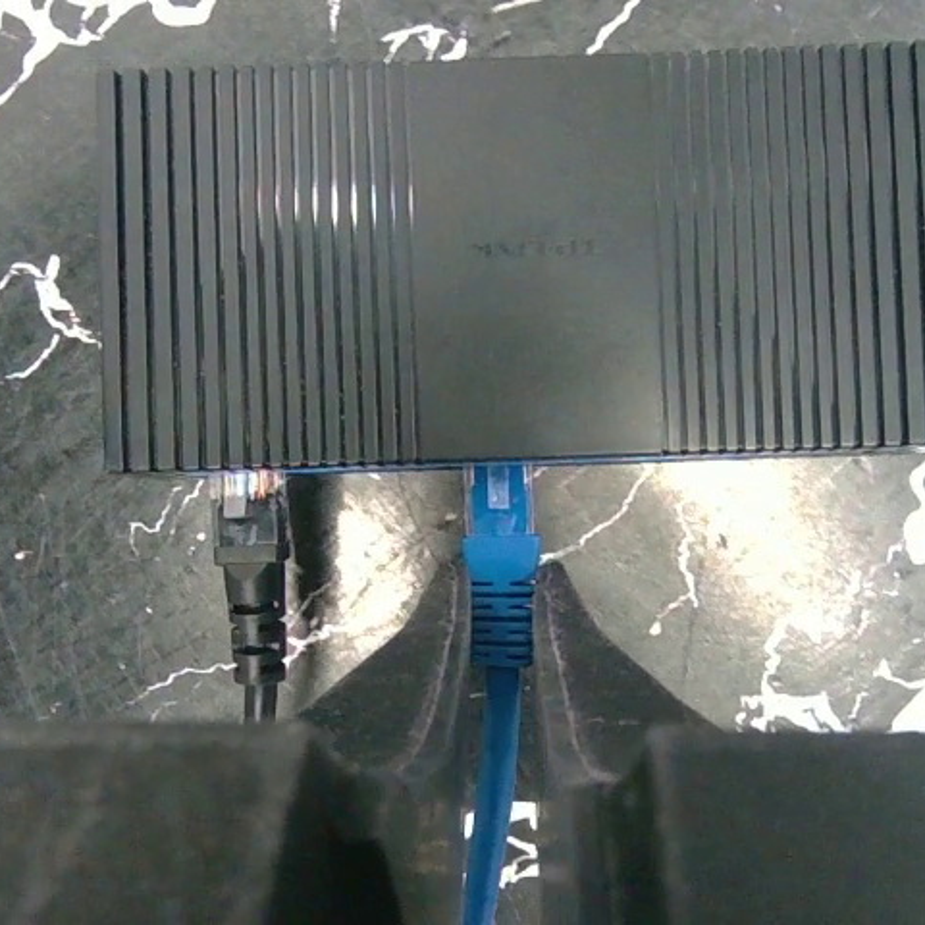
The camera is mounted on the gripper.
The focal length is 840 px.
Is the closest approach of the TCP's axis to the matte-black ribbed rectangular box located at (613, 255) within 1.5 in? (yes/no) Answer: No.
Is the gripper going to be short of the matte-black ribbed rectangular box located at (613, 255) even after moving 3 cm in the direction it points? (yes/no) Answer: No.
